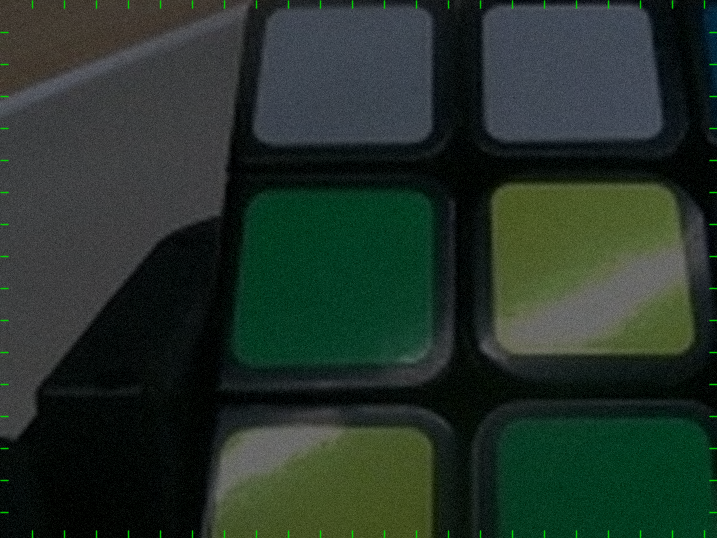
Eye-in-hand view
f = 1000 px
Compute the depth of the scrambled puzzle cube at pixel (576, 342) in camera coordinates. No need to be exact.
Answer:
about 0.08 m
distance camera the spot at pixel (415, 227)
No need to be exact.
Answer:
about 0.08 m
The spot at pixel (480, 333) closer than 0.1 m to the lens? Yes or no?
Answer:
yes
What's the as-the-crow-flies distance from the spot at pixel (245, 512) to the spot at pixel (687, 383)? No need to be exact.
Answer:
about 0.03 m
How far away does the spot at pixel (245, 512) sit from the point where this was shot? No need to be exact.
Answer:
about 0.07 m
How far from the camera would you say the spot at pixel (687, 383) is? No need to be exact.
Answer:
about 0.07 m
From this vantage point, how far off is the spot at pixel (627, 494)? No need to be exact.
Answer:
about 0.07 m
